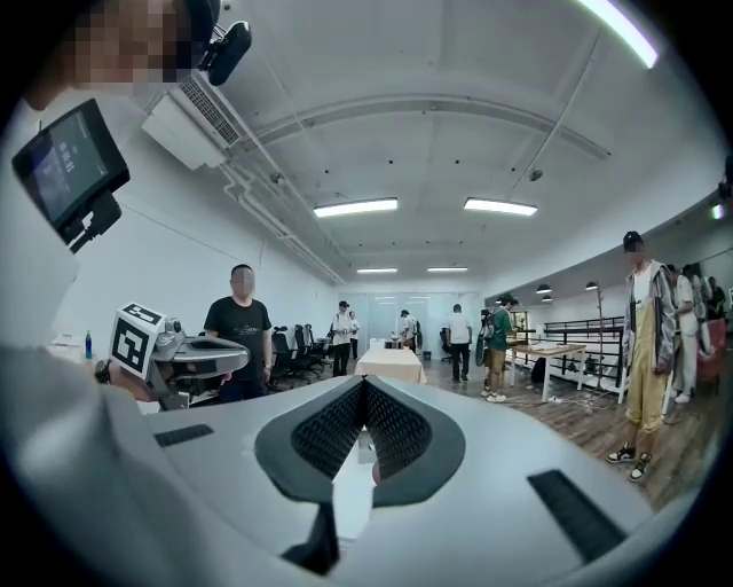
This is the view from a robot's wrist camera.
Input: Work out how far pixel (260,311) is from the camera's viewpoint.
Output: 1.27 m
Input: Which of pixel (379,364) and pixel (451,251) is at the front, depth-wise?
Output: pixel (379,364)
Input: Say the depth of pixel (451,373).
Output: 3.75 m
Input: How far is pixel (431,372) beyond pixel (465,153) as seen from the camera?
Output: 2.10 m
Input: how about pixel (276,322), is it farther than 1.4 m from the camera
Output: yes
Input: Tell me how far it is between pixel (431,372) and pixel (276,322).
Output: 3.83 m
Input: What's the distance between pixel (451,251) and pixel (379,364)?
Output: 4.88 m
